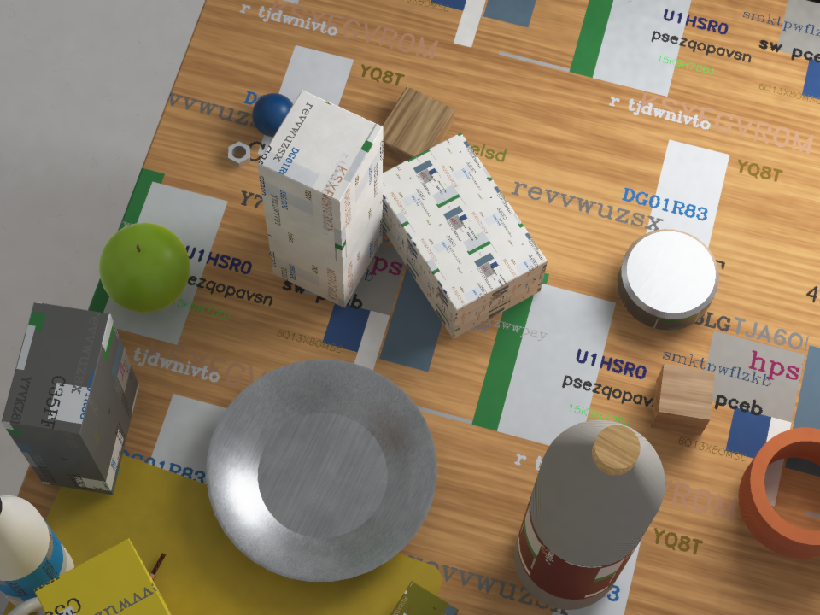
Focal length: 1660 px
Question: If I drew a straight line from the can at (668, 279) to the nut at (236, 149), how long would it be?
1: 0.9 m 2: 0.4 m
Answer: 2

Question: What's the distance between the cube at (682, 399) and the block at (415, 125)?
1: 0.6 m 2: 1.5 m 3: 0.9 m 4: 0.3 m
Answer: 4

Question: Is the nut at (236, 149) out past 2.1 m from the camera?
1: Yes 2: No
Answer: 2

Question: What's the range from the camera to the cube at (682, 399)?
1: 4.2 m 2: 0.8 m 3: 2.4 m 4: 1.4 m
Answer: 4

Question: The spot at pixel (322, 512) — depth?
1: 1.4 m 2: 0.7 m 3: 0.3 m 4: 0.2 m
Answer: 1

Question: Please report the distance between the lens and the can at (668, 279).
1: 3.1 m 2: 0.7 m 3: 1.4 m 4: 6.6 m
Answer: 3

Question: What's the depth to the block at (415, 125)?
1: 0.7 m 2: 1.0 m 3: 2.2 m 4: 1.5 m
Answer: 4

